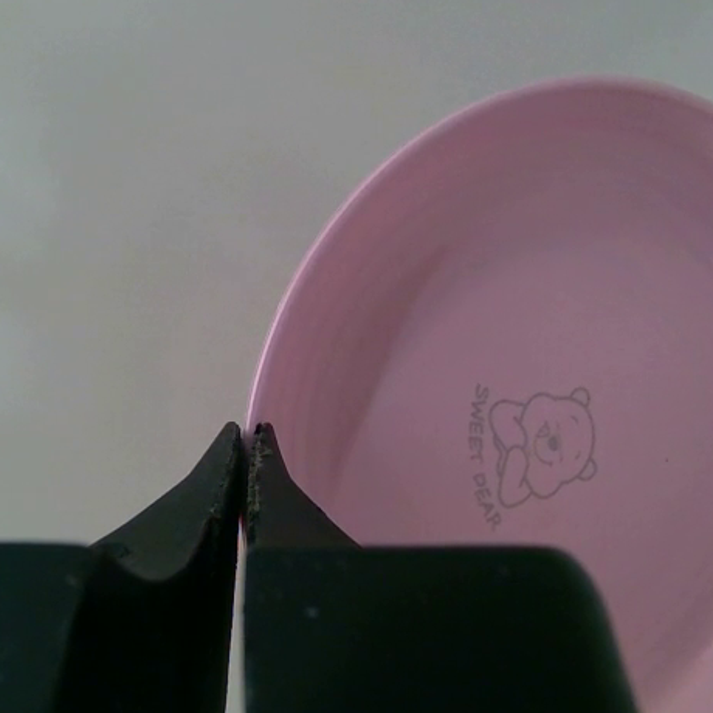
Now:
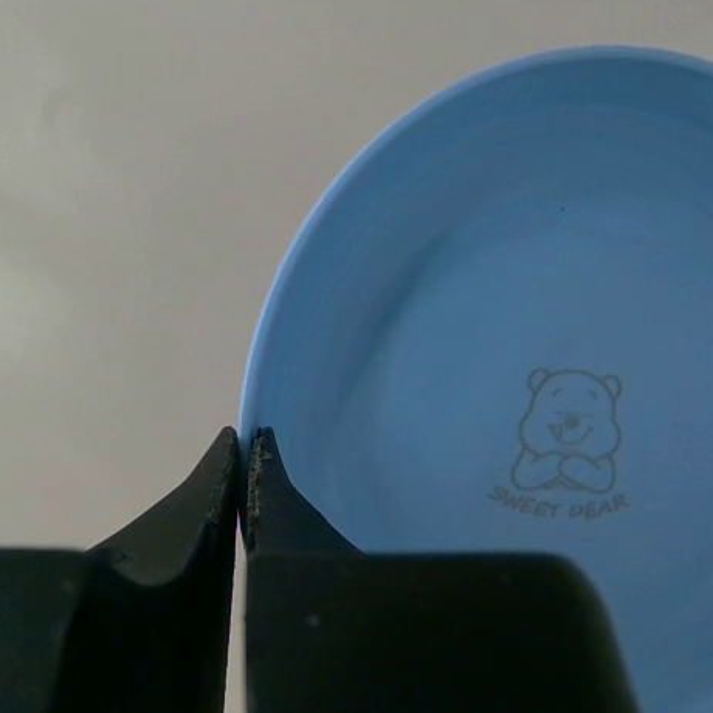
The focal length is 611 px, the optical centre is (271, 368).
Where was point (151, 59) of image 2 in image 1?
[141, 107]
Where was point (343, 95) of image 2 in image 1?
[340, 132]
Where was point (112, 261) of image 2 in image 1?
[115, 321]
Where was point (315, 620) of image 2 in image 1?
on the gripper
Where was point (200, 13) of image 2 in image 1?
[189, 56]
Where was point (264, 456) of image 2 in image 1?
on the gripper
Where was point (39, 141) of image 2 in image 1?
[28, 200]
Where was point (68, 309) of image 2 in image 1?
[72, 376]
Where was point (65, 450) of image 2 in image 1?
[80, 527]
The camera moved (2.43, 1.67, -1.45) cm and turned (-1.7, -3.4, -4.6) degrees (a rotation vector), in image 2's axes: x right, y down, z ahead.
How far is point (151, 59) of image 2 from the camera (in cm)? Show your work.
Match in image 1: (141, 107)
Lens distortion: small
Corrected for the turn = (141, 107) rotated by (1.7, 3.4, 4.6) degrees = (199, 80)
Parallax in x = 199 - 151 = 48 px
Pixels from centre = 199 - 271 = -72 px
Depth = (focal length * move right - pixels from centre * move ahead) / parallax = (611 * 2.43 - (-72) * (-1.45)) / 48 = (1484.73 - 104.4) / 48 = 1380.33 / 48 = 28.8 cm
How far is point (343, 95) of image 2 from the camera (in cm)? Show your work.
Match in image 1: (340, 132)
Lens distortion: small
Corrected for the turn = (340, 132) rotated by (1.7, 3.4, 4.6) degrees = (398, 117)
Parallax in x = 398 - 343 = 55 px
Pixels from centre = 398 - 271 = 127 px
Depth = (focal length * move right - pixels from centre * move ahead) / parallax = (611 * 2.43 - 127 * (-1.45)) / 55 = (1484.73 - (-184.15)) / 55 = 1668.88 / 55 = 30.3 cm
